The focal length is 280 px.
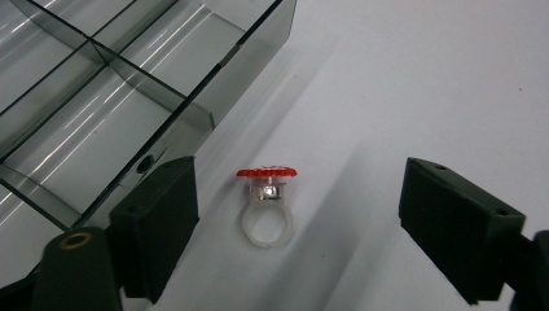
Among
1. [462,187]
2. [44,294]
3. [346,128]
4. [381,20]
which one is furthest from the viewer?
[381,20]

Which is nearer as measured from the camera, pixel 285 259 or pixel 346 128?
pixel 285 259

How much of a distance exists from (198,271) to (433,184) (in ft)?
0.291

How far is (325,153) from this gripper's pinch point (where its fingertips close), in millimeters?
24

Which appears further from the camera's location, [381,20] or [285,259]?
[381,20]

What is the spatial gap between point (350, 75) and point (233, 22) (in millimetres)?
69

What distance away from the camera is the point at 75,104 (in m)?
0.127

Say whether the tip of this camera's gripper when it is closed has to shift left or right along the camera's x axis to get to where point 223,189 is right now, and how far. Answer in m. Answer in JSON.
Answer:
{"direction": "left", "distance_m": 0.032}

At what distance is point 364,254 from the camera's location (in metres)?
0.117

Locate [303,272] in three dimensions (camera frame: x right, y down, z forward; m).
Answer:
(0.012, 0.047, 0.113)

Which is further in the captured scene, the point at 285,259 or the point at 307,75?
the point at 307,75

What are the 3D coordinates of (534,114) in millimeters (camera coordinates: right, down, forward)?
(139, -21, 148)

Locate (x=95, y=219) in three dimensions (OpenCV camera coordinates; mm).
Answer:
(-48, 17, 75)

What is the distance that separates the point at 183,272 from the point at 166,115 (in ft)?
0.226

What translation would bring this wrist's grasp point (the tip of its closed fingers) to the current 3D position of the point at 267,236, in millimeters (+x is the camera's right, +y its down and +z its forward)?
(-13, 27, 4)

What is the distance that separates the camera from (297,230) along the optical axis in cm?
11.8

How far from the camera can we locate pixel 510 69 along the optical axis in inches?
6.19

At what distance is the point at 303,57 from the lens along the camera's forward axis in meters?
0.149

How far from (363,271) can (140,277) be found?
0.289ft

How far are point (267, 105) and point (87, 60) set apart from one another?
88 mm

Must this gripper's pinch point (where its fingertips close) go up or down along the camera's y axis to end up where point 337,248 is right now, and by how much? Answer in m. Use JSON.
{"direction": "down", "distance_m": 0.032}

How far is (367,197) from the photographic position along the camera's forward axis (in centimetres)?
12.5

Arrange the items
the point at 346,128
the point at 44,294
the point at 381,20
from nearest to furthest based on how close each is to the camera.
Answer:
1. the point at 44,294
2. the point at 346,128
3. the point at 381,20

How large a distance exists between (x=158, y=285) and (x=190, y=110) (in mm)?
50

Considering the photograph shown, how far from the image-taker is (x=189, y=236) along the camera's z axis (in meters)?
0.085

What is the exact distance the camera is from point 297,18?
0.517 feet

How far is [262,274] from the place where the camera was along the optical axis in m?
0.111
